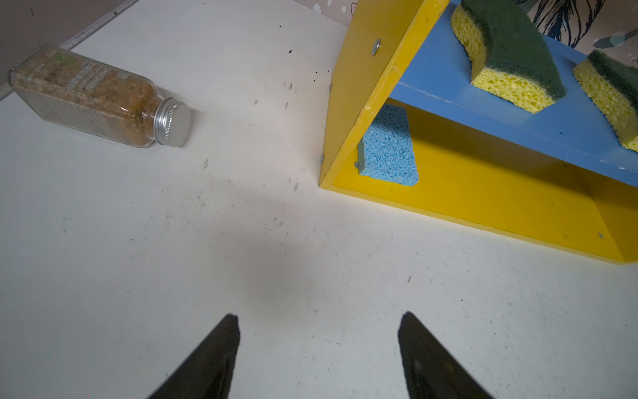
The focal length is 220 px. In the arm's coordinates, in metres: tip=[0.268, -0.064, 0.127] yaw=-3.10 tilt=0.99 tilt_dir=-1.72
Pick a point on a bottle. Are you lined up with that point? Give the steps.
Bottle: at (93, 96)
Where the gripper would land if lowered straight down: (275, 325)
Offset right in the picture ≈ -0.168 m
Offset up in the picture ≈ 0.153 m
Picture right, in the arm's axes = (cos(yaw), sin(yaw)) = (cos(-3.10), sin(-3.10)) = (-0.999, -0.042)
Picture up, in the arm's axes = (-sin(yaw), cos(yaw)) = (0.042, -0.999)
Move = offset right × picture right + offset up × picture up = -0.168 × (-0.999, -0.042) + 0.153 × (0.042, -0.999) = (0.174, -0.146) m
New position = tip + move = (0.268, -0.064) + (0.174, -0.146) = (0.442, -0.210) m
Length of the move = √(0.174² + (-0.146)²) = 0.227 m
Lined up (within 0.02 m)? 0.227 ≥ 0.02, so no
